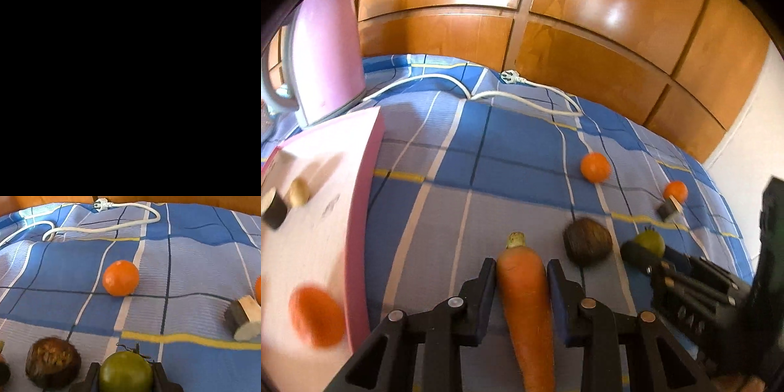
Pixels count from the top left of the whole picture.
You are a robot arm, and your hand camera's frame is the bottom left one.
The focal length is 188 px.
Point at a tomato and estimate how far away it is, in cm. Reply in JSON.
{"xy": [125, 378], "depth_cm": 9.6}
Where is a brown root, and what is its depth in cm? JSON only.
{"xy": [52, 366], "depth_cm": 11.8}
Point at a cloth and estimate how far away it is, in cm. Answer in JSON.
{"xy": [191, 251], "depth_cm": 21.0}
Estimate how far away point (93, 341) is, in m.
0.152
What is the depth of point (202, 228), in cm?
24.1
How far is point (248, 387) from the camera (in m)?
0.103
